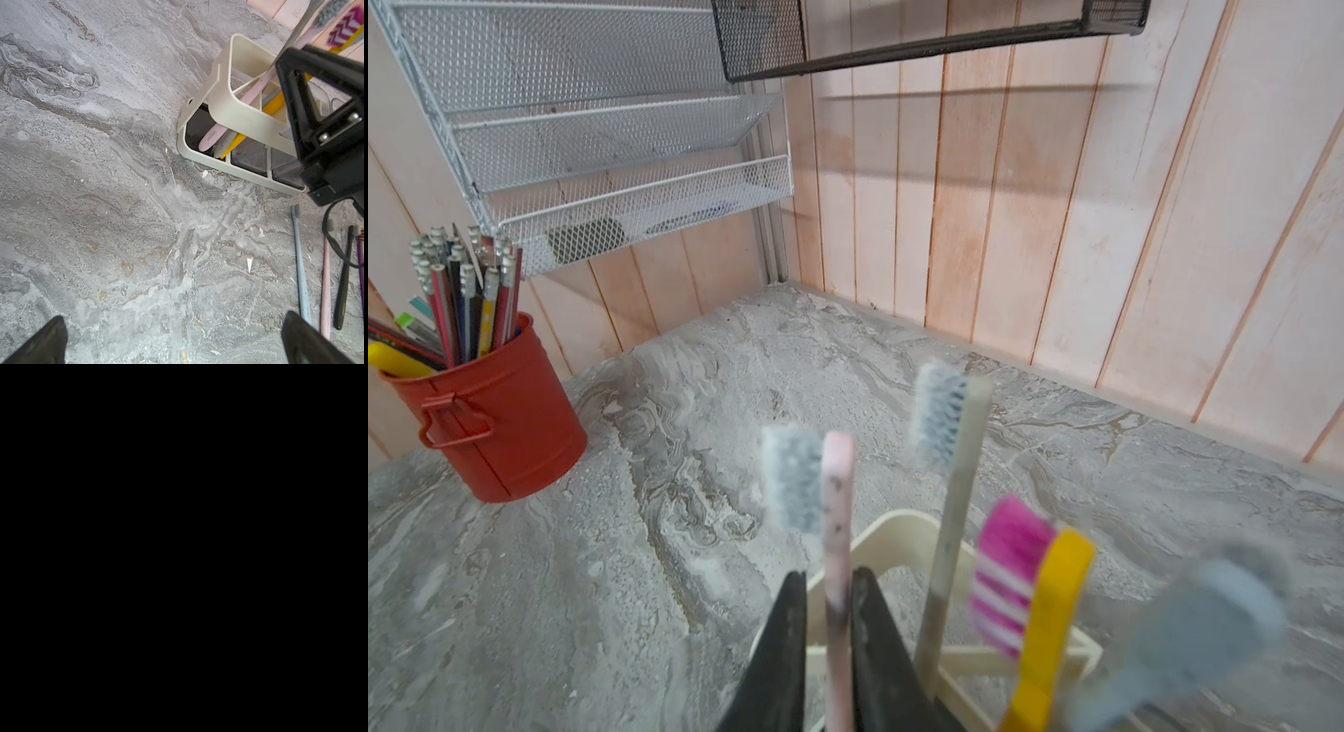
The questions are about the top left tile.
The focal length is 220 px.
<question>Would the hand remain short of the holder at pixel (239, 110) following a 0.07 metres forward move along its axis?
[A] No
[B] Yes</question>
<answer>[B]</answer>
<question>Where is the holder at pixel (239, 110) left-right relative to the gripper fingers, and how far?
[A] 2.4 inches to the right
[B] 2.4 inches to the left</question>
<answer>[A]</answer>
